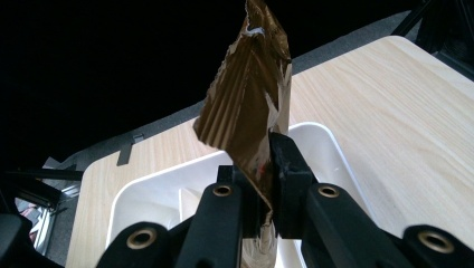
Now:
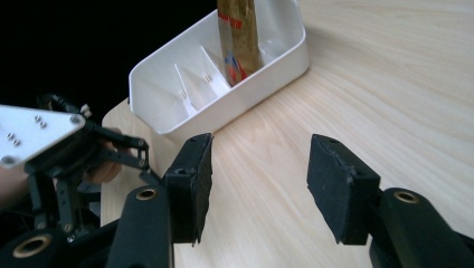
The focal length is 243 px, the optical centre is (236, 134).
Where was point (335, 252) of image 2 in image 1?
out of view
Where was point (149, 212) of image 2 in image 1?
on the gripper
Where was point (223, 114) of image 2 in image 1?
out of view
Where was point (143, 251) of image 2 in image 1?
on the gripper
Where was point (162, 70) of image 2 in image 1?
[161, 190]
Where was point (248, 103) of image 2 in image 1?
out of view
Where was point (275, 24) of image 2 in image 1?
[329, 166]
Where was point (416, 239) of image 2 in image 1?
on the gripper
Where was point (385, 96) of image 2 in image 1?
out of view
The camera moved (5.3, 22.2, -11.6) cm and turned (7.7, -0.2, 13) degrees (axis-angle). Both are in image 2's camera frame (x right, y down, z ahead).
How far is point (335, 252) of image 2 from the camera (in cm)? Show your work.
In image 1: out of view, so can't triangulate
Depth ~ 18.8 cm
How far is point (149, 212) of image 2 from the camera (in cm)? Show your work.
In image 1: it moves with the camera, so can't triangulate
Depth ~ 6.2 cm
